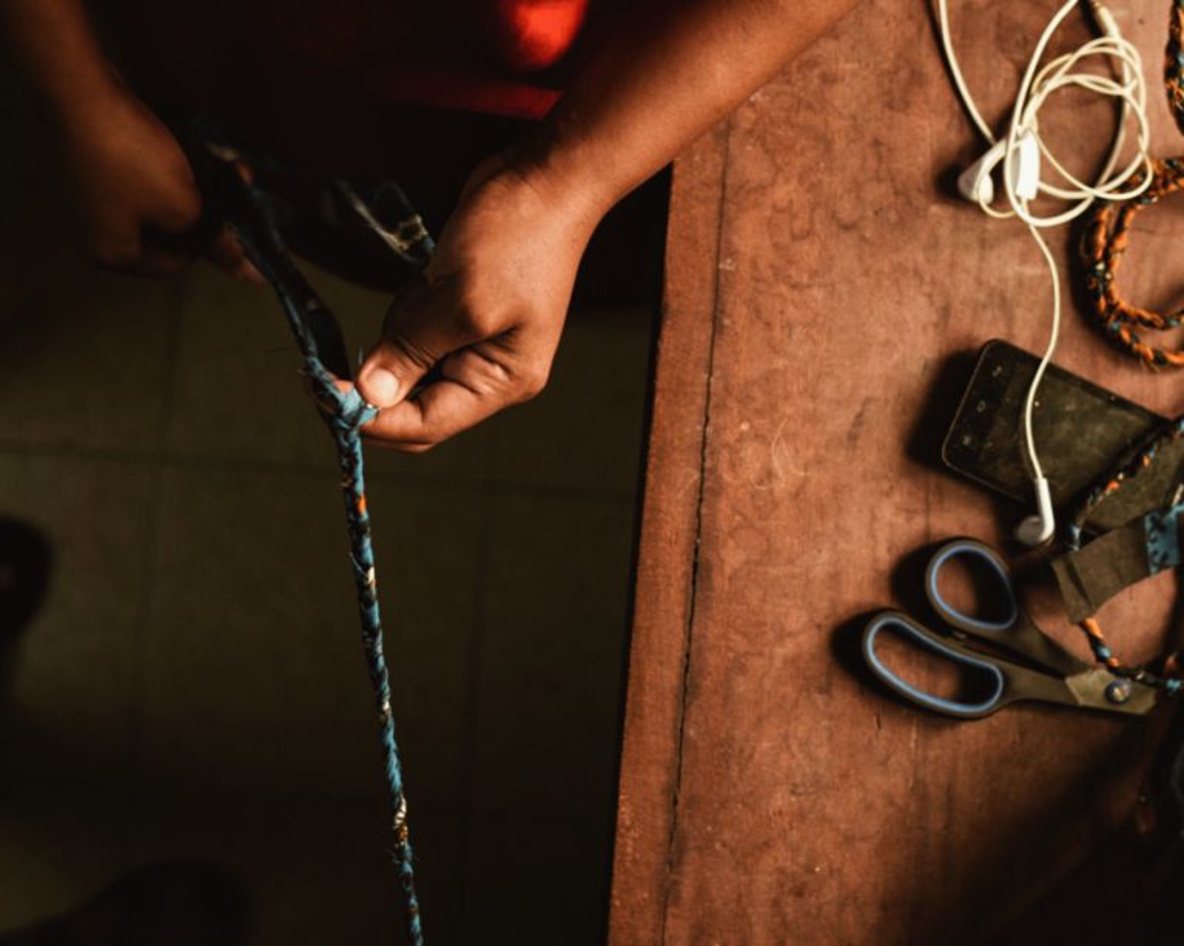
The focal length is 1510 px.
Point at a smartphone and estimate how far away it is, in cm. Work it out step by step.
Position in the image: (1059, 438)
Edges: (964, 401), (1177, 484)
Apparent span = sqrt((1177 - 964)**2 + (484 - 401)**2) = 229 px
Actual span ~ 10.8 cm
Distance = focal length * actual span / apparent span = 1510 * 10.8 / 229 = 71.2 cm
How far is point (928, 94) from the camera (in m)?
0.710
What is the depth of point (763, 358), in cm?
69.9
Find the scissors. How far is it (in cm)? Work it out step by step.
Position in the image: (996, 650)
Edges: (885, 610), (1150, 706)
Apparent span = sqrt((1150 - 885)**2 + (706 - 610)**2) = 282 px
Actual span ~ 13.1 cm
Distance = focal length * actual span / apparent span = 1510 * 13.1 / 282 = 70.1 cm
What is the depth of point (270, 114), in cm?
73.3
